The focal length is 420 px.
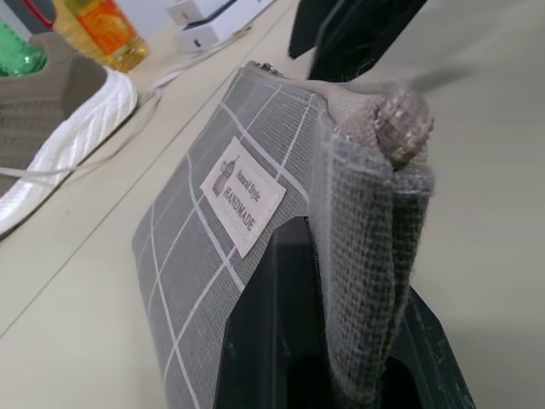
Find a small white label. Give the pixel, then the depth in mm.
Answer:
(243, 198), 135 mm

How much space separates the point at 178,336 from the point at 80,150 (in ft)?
1.091

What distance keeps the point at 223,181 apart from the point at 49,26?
591 millimetres

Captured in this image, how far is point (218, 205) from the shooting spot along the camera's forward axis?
148 mm

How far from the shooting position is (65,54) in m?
0.413

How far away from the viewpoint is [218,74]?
0.413 meters

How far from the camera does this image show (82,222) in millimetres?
318

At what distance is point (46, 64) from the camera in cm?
39.8

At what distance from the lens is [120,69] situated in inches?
24.16

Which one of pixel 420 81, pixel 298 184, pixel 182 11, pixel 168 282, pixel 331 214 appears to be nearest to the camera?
pixel 331 214

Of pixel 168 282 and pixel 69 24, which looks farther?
pixel 69 24

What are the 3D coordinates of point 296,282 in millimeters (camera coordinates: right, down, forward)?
(4, 12, 67)

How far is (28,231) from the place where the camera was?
36.0 centimetres

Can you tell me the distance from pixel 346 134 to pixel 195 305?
0.090 meters

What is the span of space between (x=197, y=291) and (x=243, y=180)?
0.127 ft

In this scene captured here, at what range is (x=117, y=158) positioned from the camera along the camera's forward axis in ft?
1.247

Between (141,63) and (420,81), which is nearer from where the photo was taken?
(420,81)

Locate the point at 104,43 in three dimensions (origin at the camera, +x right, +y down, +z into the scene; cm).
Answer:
(-23.8, -22.8, 59.2)
